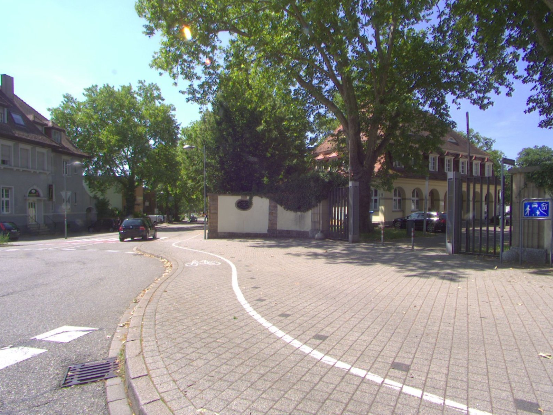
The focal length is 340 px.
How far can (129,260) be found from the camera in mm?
11894

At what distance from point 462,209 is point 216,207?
14.2 meters

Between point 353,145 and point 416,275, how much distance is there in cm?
1287

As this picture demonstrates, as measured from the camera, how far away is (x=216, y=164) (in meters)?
24.5

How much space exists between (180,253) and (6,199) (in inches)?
1014

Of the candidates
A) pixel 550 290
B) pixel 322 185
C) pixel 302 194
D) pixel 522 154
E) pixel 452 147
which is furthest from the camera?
pixel 522 154

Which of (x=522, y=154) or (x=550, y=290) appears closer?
(x=550, y=290)

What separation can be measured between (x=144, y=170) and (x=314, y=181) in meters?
33.8

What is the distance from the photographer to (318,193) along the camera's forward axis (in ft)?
61.7

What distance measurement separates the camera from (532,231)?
33.7 feet

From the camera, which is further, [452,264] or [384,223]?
[384,223]

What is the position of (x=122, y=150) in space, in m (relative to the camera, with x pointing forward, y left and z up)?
(44.24, 19.79, 7.08)

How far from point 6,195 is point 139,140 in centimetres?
1565

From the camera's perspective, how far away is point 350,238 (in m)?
17.2

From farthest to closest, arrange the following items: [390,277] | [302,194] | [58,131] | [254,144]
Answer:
[58,131]
[254,144]
[302,194]
[390,277]

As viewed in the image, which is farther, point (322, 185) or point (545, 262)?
point (322, 185)

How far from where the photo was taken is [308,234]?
64.9ft

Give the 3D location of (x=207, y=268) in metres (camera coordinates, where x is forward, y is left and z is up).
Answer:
(9.44, 1.91, -1.62)

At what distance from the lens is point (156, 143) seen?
42.9 meters

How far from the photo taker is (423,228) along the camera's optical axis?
2175 cm

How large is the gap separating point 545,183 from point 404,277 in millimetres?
5902

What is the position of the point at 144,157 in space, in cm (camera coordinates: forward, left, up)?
(4203, 1611, 590)

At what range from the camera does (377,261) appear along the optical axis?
35.7 ft
